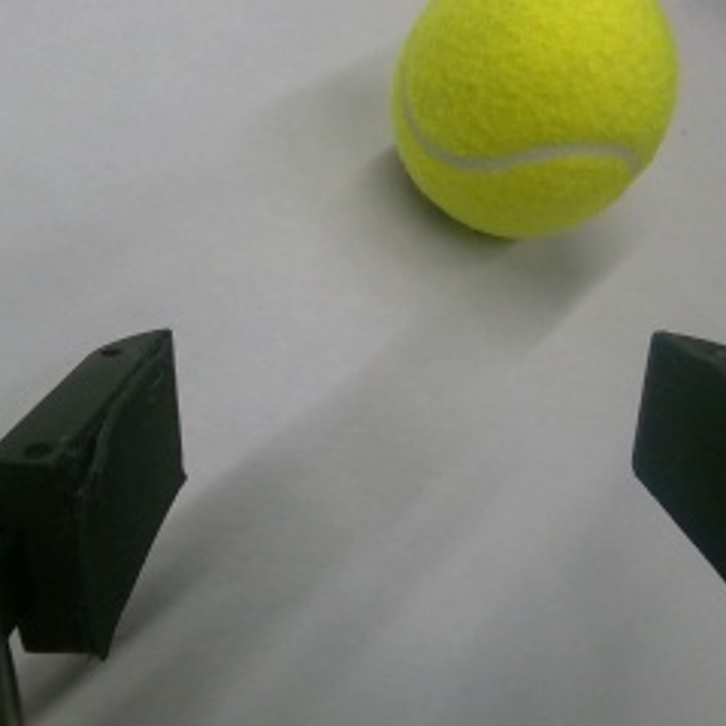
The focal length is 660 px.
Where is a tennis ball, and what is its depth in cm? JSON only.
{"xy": [536, 80], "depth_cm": 13.3}
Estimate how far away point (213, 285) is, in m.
0.157
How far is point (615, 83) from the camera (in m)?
0.133
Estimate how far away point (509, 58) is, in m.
0.133
